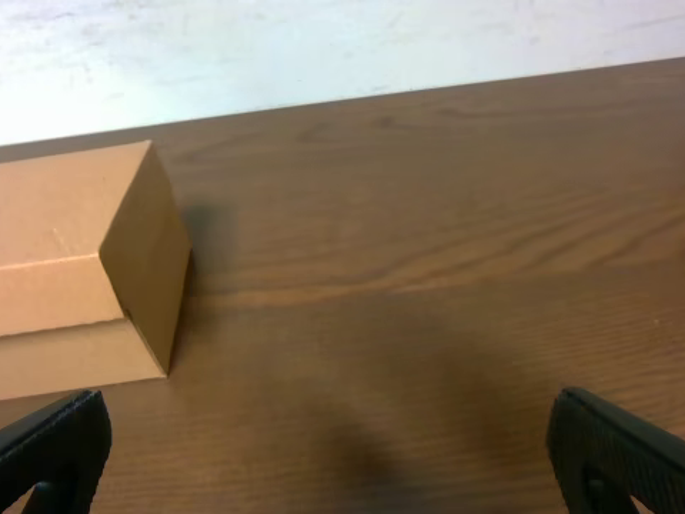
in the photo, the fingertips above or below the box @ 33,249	Below.
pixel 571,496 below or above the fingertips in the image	Below.
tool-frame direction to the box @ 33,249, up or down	Down.
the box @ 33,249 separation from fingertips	0.206 m.
